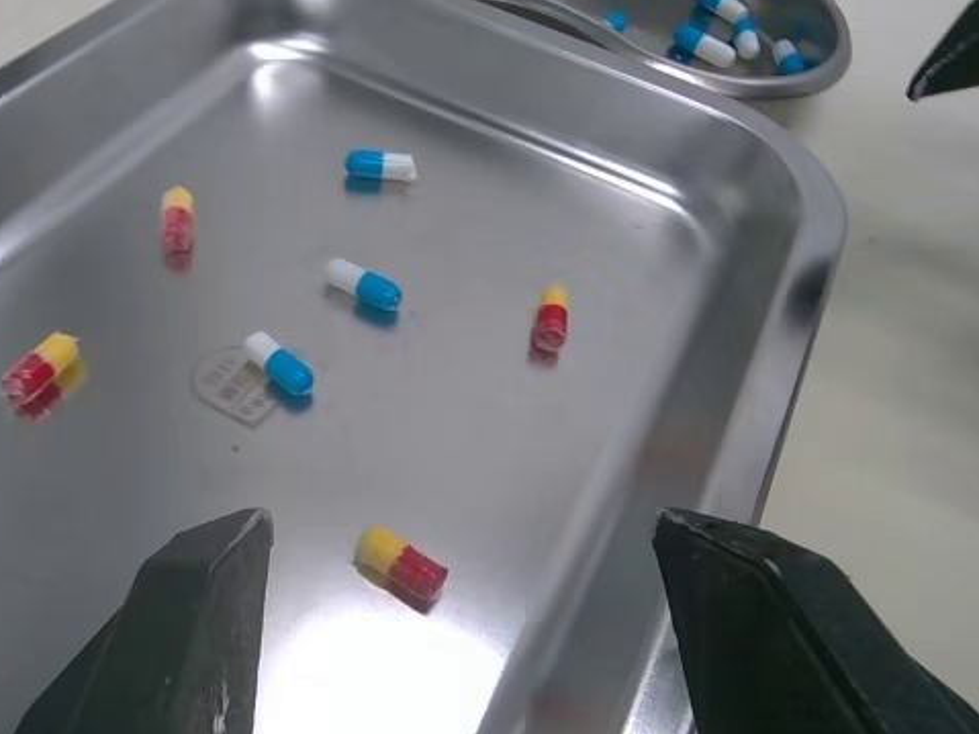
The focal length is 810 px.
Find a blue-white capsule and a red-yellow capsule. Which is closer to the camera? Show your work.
Blue-white capsule: pixel (287, 371), depth ≈ 18.5 cm
Red-yellow capsule: pixel (387, 555), depth ≈ 16.3 cm
Compare the depths: 16.3 < 18.5
Answer: red-yellow capsule
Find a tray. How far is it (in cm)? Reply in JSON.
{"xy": [554, 677], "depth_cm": 15.2}
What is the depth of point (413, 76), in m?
0.268
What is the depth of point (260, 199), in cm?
23.3
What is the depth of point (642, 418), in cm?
19.2
